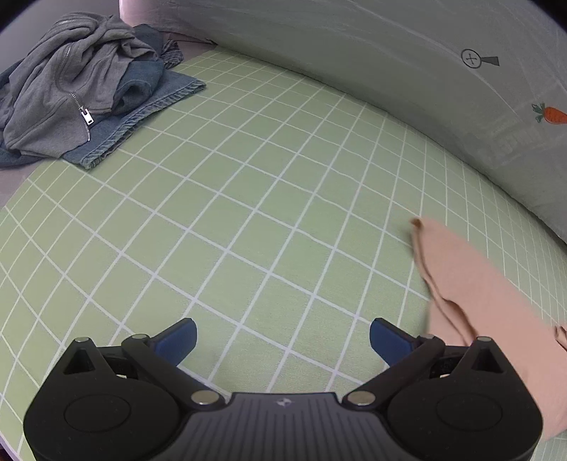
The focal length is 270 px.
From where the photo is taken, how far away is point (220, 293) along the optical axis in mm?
192

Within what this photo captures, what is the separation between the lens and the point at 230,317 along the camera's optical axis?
0.607 ft

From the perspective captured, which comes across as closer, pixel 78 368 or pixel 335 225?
pixel 78 368

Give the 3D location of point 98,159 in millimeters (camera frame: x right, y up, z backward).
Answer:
(-204, 110, -226)

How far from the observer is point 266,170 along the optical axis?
256mm

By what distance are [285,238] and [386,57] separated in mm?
298

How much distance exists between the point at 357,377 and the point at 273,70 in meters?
0.472

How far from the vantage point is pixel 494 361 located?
2.63 inches

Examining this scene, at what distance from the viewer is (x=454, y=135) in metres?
0.325

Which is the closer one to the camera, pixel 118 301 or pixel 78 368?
pixel 78 368

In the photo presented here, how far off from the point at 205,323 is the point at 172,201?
116 millimetres

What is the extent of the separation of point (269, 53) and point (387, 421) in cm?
50.5

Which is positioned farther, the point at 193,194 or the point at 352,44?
the point at 352,44

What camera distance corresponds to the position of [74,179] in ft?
0.709

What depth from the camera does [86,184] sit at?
0.215 metres

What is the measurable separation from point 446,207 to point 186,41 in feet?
2.060

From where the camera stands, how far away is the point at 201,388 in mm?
64

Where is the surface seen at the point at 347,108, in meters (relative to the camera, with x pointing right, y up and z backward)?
(0.098, 0.230, -0.352)

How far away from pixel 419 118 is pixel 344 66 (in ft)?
0.469

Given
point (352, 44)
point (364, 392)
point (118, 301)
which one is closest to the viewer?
point (364, 392)

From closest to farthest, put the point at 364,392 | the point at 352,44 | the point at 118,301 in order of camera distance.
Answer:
the point at 364,392 < the point at 118,301 < the point at 352,44

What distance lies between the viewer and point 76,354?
0.070m

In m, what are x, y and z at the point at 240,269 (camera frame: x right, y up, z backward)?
(-0.033, -0.008, -0.204)
